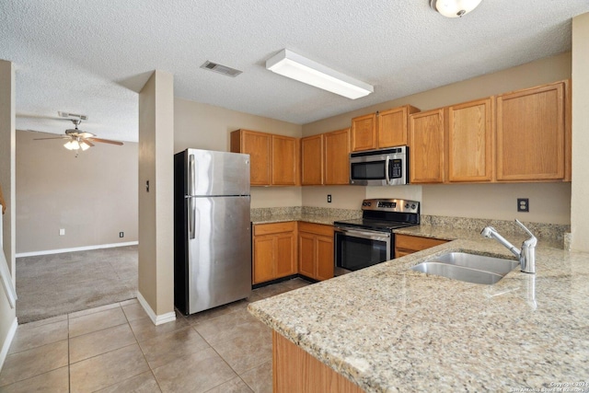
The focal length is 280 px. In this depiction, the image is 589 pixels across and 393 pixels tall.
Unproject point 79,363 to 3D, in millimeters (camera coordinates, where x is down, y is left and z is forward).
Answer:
(1241, 1601, 2092)

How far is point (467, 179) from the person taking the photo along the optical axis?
8.42 feet

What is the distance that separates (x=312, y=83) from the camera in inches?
105

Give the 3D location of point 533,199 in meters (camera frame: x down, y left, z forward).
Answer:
(0.02, -2.10, 2.47)

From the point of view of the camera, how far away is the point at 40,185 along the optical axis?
5.46 metres

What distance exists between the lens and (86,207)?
5.93 meters

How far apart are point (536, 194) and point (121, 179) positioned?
719 centimetres

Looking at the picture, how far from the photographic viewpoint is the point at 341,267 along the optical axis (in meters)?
3.32

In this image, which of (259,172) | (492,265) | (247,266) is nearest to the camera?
(492,265)

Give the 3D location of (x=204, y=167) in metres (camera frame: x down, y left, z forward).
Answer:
(-0.29, 0.92, 2.86)

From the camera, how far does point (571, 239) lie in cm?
184

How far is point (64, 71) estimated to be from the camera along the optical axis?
8.60 feet

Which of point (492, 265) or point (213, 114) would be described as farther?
point (213, 114)

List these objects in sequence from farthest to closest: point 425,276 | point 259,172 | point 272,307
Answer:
1. point 259,172
2. point 425,276
3. point 272,307

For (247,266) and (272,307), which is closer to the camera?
(272,307)

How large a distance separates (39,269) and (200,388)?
4382 millimetres

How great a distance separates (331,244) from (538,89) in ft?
7.85

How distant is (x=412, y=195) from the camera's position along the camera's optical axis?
330 cm

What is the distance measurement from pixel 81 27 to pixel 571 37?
3494mm

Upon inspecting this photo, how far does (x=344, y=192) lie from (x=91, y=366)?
3262 millimetres

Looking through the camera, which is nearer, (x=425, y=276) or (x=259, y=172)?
(x=425, y=276)

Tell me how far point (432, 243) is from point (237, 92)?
256 centimetres

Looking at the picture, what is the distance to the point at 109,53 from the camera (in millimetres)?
2293
